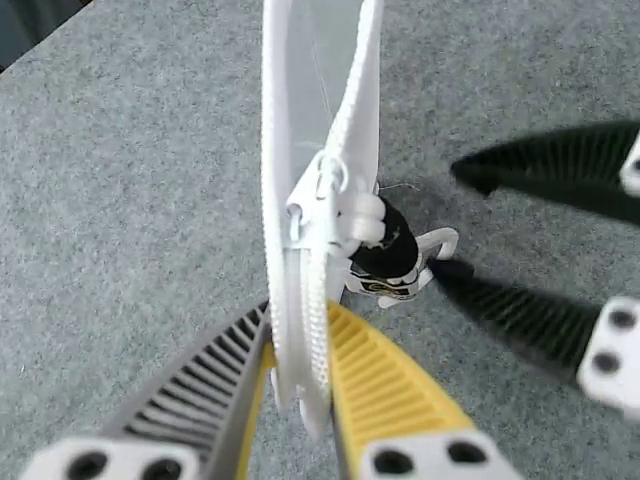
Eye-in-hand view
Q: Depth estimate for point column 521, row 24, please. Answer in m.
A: about 0.324 metres
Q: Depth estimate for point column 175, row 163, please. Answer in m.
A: about 0.353 metres
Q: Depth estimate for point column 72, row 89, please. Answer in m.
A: about 0.390 metres
